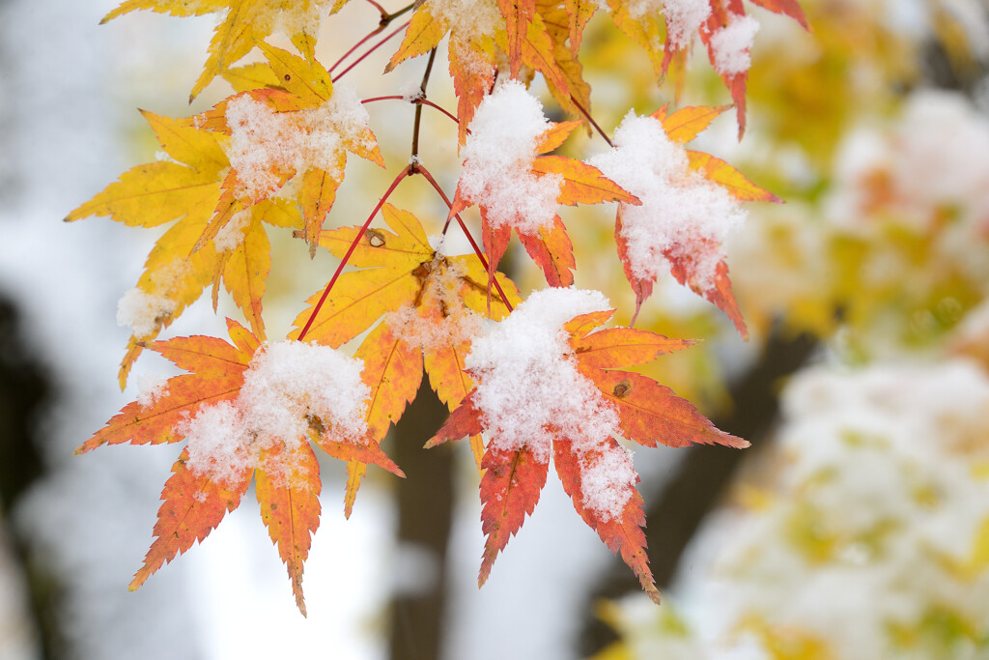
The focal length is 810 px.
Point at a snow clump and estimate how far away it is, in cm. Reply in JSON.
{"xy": [551, 395], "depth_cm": 14.1}
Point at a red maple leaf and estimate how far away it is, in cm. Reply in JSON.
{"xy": [569, 419], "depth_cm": 14.0}
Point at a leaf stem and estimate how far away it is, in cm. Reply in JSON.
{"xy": [352, 250], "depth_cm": 15.2}
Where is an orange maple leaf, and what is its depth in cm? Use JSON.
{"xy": [245, 438], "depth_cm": 14.0}
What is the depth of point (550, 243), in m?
0.145
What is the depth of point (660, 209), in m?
0.164
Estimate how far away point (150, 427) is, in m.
0.138
